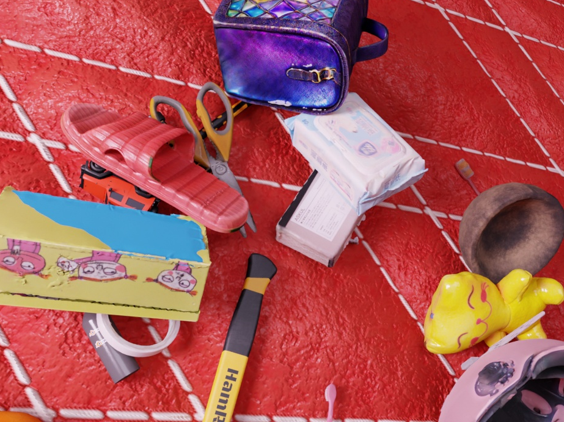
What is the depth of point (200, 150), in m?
0.73
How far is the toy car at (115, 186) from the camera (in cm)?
67.6
